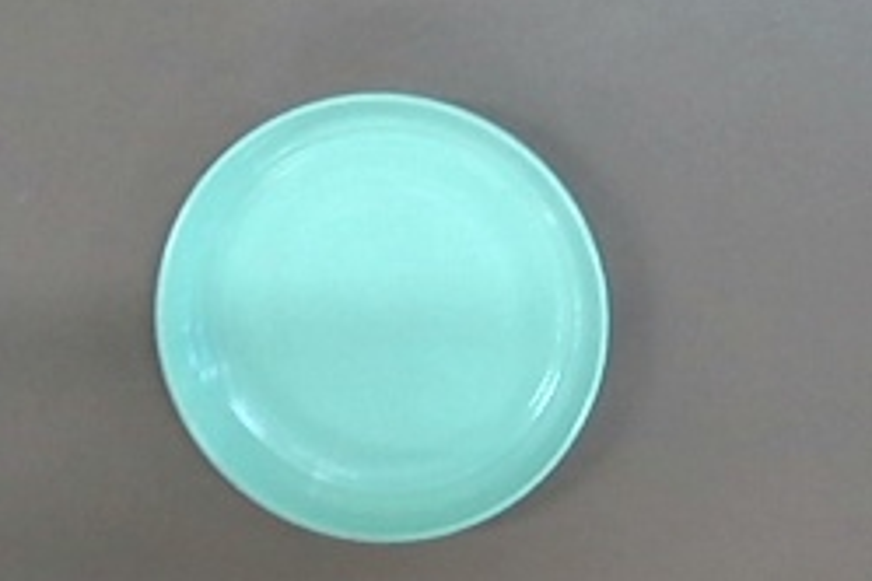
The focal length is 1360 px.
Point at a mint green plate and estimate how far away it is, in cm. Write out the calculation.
Position in the image: (379, 278)
Opposite edges: (155, 318), (607, 318)
Span in pixels = 607 - 155 = 452 px
True span ≈ 19.8 cm
Depth = focal length * true span / span in pixels = 1360 * 19.8 / 452 = 59.6 cm
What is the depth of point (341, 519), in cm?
62.0
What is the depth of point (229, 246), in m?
0.605
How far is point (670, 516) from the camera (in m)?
0.635
